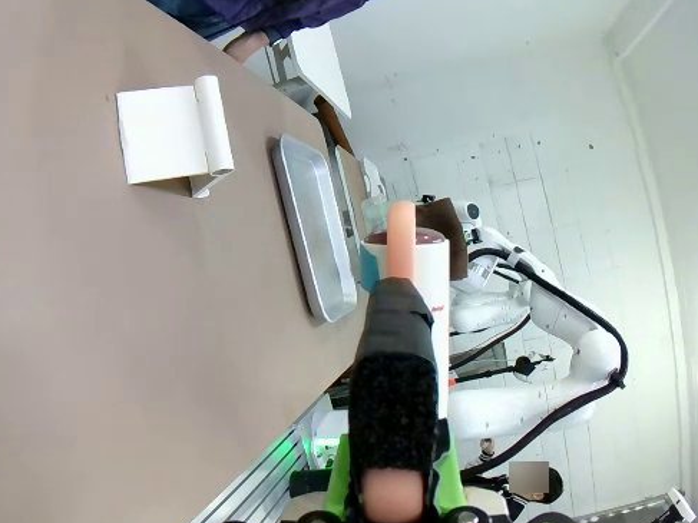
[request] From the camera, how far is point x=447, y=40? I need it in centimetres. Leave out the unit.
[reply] 349
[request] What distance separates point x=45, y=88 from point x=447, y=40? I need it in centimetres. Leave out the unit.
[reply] 356
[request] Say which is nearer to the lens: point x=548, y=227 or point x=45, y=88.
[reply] point x=45, y=88
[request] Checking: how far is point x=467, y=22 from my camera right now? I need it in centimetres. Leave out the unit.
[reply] 324
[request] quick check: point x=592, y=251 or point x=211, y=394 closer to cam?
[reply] point x=211, y=394
